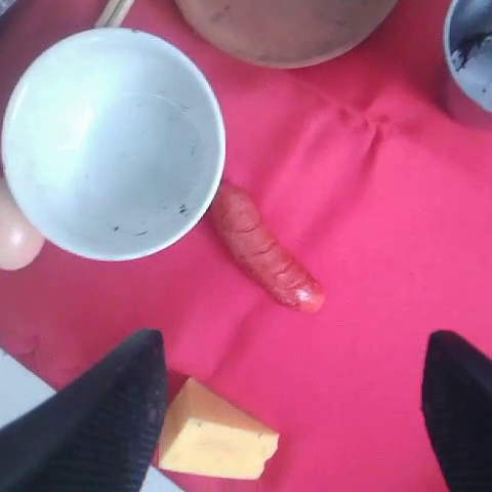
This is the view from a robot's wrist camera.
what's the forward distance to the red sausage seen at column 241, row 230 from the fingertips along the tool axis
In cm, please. 17.8 centimeters
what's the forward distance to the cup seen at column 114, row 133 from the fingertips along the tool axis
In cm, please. 22.5 centimeters
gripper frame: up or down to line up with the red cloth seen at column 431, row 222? Down
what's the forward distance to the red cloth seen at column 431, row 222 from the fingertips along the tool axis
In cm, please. 18.7 centimeters
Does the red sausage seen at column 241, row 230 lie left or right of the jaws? Left
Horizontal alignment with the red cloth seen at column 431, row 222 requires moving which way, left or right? Right
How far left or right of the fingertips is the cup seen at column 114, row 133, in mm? 113 millimeters left
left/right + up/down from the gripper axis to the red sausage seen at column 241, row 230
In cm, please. 3.0 centimeters left and 3.3 centimeters down
